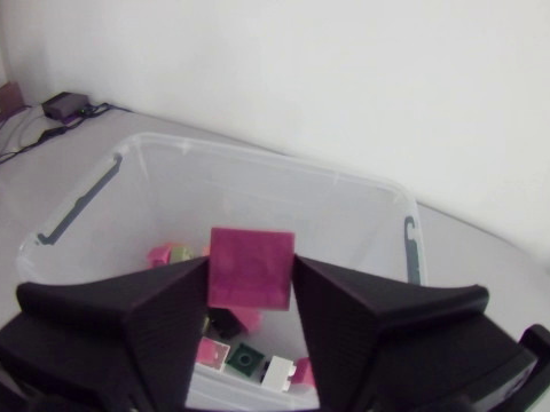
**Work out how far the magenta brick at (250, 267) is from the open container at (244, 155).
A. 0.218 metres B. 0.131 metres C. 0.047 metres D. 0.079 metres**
B. 0.131 metres

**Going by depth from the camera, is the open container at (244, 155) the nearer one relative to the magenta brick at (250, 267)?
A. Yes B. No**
B. No

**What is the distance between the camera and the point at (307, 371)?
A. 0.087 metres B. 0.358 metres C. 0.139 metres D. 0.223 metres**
D. 0.223 metres

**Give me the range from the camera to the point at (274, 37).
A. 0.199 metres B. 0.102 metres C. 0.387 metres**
C. 0.387 metres

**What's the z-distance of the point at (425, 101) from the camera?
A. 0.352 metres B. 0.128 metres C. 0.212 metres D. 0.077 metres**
A. 0.352 metres

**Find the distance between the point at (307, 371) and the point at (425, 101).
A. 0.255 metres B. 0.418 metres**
B. 0.418 metres

